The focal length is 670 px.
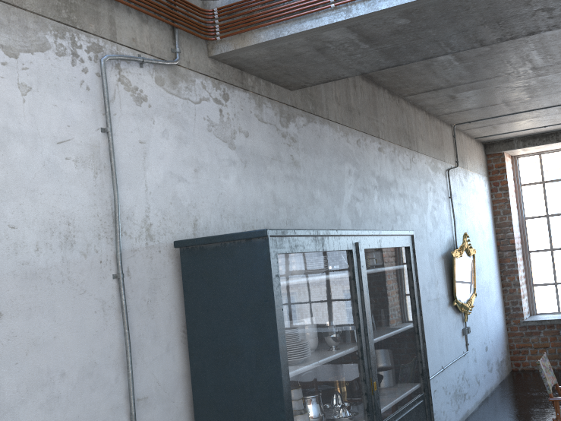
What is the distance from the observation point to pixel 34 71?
295 cm

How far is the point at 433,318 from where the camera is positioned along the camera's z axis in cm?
758

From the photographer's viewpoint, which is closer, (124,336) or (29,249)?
(29,249)

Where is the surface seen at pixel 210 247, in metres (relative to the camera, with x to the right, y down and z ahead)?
(-0.36, 0.19, 3.47)

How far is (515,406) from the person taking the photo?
28.2 feet

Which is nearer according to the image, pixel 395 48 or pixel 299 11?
pixel 299 11

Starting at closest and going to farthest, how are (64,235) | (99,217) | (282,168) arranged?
(64,235)
(99,217)
(282,168)

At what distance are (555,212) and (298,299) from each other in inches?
369

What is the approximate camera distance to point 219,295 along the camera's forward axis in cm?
344

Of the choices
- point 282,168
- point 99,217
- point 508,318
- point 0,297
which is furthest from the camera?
point 508,318

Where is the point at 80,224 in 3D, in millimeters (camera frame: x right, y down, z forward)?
(-893, 64, 3067)

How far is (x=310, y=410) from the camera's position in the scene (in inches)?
139

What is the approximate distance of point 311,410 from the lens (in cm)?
355

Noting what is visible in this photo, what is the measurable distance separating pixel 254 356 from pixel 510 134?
8.67 m

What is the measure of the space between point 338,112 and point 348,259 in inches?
78.9

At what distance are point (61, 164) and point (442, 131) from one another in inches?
268

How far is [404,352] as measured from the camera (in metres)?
4.93

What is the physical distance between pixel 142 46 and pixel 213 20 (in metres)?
0.69

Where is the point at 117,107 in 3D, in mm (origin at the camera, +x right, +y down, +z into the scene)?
(-804, -507, 3383)

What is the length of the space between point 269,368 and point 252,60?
2008mm

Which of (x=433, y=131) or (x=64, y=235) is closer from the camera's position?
(x=64, y=235)

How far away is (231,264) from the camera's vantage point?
3.41 meters

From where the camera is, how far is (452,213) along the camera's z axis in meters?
8.89
